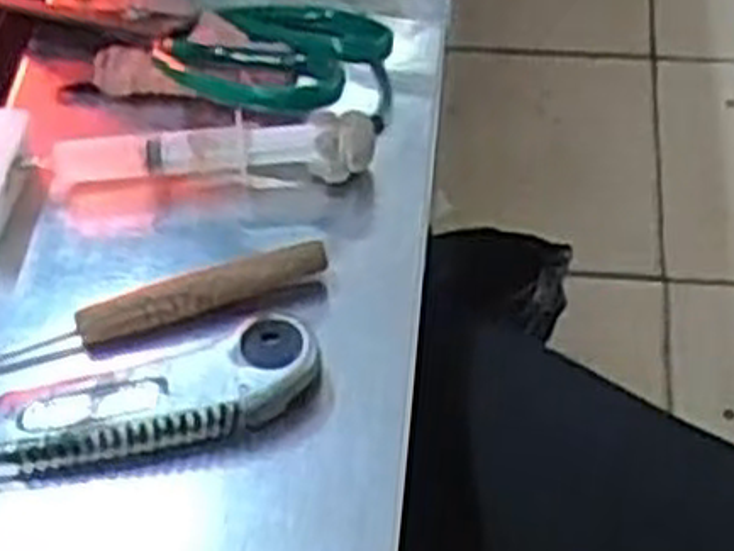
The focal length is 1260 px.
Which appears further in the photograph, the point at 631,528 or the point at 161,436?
the point at 631,528

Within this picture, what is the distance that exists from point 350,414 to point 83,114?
0.686 feet

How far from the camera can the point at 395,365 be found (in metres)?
0.499

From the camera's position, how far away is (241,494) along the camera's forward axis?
0.453 m

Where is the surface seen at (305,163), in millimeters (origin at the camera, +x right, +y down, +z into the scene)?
(-26, -48, 544)

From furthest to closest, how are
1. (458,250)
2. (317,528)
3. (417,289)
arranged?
(458,250), (417,289), (317,528)

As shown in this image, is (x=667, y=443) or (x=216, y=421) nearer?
(x=216, y=421)

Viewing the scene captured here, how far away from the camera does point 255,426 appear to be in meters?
0.466

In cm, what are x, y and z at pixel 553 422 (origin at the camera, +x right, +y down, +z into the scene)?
(8.5, 6.7, 57.0)

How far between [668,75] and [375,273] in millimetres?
1358

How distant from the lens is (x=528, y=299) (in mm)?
943

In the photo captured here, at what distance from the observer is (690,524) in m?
0.561

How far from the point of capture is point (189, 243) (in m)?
0.550

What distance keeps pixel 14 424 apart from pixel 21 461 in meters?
0.014

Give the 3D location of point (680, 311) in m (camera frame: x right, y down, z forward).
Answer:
(0.376, 0.043, 1.513)

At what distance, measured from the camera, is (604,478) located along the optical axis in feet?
1.859

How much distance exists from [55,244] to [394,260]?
0.480ft

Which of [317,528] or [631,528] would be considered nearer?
[317,528]

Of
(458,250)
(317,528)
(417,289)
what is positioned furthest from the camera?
(458,250)

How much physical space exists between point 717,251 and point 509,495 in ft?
3.451

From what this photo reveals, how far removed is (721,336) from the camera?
1495 millimetres

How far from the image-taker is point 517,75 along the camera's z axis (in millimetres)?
1763

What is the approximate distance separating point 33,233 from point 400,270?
160 mm
